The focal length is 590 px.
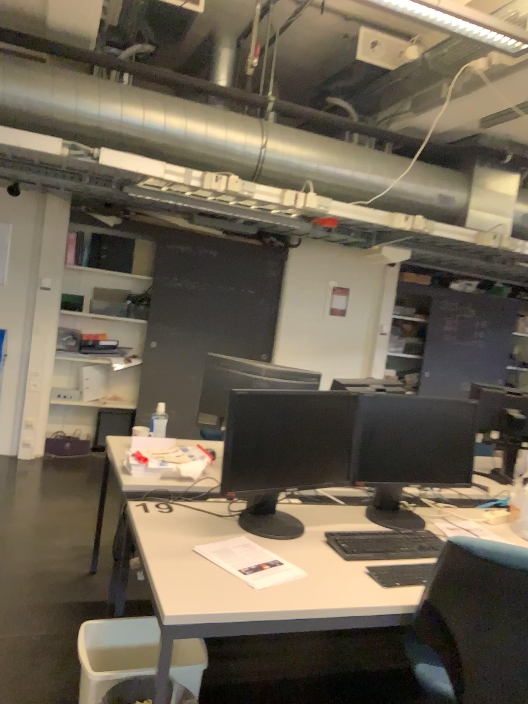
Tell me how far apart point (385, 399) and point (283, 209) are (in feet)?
6.06

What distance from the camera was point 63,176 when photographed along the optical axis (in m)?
3.48

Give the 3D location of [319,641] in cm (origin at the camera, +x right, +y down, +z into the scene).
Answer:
(25, 133, 271)

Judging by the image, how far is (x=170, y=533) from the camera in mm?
1929

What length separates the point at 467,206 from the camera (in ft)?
13.4

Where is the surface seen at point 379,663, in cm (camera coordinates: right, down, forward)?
(51, 141, 266)

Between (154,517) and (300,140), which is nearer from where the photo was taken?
(154,517)

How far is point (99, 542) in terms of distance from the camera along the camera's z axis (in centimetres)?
331

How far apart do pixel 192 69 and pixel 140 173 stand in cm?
153

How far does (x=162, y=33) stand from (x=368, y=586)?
3952mm

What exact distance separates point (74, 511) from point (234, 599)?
2679 mm

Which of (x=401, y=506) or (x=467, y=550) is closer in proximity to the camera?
(x=467, y=550)

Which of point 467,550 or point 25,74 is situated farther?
point 25,74

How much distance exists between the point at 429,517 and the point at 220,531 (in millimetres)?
981

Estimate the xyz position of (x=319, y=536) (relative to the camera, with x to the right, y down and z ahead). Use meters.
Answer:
(0.19, 0.66, 2.08)

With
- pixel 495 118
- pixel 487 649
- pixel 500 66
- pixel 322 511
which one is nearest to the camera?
pixel 487 649

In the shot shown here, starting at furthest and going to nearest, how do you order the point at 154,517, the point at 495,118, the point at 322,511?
the point at 495,118 > the point at 322,511 > the point at 154,517

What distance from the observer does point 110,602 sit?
233 cm

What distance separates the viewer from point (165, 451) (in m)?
2.74

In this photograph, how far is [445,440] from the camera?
2.40m

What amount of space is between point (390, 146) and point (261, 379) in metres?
2.42

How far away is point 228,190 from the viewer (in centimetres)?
337

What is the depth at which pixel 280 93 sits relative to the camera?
14.5 ft
